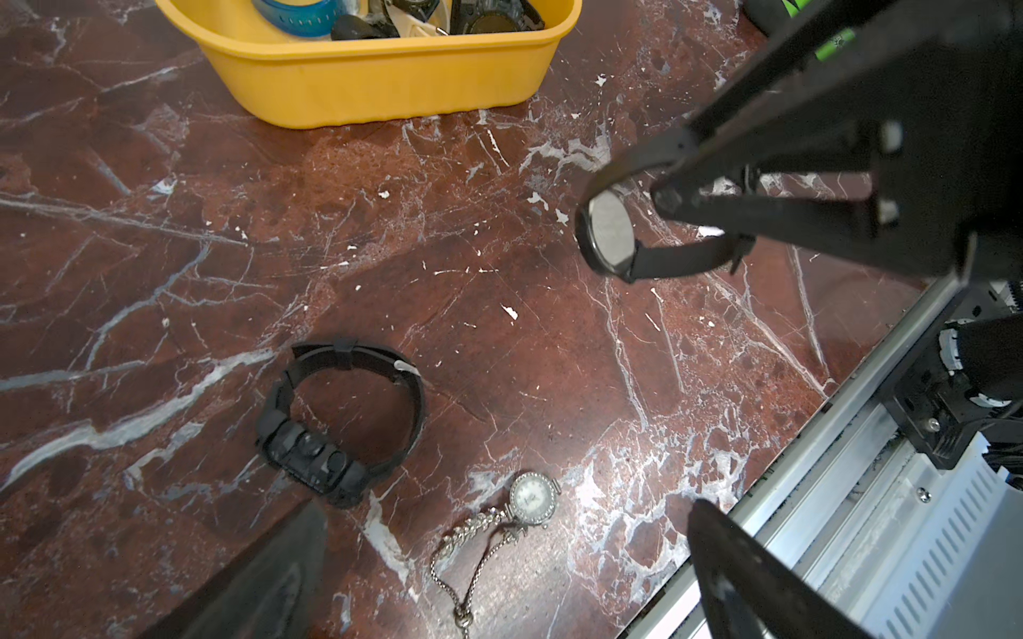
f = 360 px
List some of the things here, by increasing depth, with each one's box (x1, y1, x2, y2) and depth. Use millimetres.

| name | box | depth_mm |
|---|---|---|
| black strap bracelet | [256, 338, 426, 508] | 148 |
| yellow plastic bin | [156, 0, 582, 129] | 197 |
| silver chain watch | [430, 472, 561, 639] | 200 |

